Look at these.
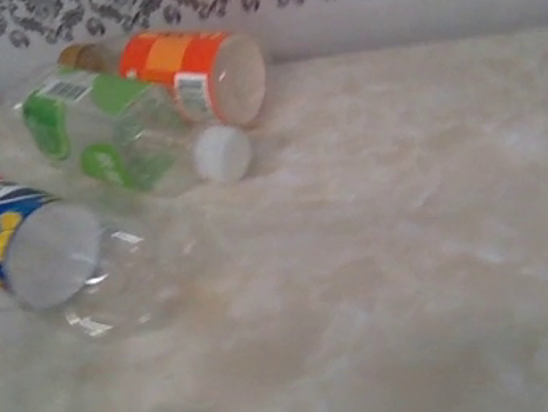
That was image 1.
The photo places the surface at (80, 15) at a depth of 48.5 cm.
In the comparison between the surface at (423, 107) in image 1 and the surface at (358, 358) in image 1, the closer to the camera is the surface at (358, 358) in image 1.
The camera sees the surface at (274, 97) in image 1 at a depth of 45.4 cm.
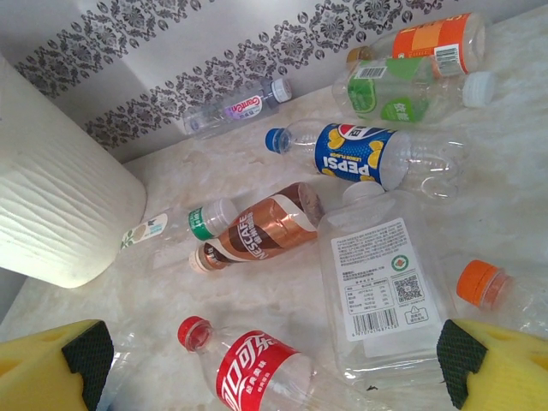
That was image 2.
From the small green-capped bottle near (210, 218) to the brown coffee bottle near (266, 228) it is 9.6 cm.
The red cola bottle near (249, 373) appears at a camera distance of 24.2 cm.
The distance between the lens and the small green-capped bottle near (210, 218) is 39.2 cm.
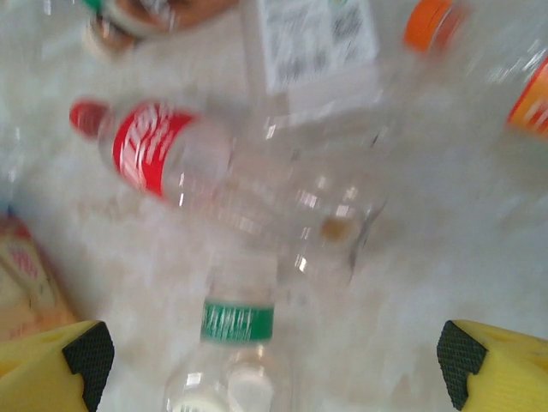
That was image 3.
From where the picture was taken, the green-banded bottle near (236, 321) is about 17.1 cm away.
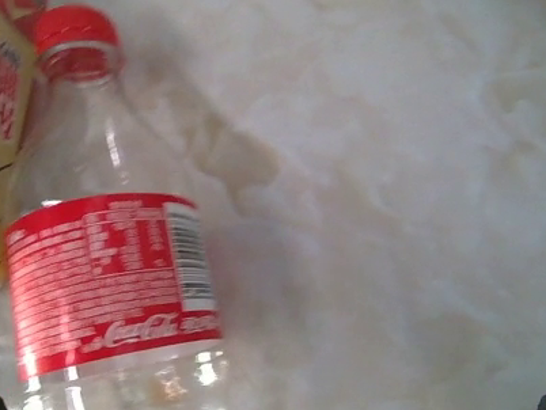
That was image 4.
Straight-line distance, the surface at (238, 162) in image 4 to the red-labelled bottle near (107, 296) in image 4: 8.6 cm.
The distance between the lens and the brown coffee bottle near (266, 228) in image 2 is 32.2 cm.
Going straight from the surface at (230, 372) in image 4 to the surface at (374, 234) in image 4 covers 7.3 cm.
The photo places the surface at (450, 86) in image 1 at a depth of 42.5 cm.
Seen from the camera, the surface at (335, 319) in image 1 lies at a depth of 30.6 cm.
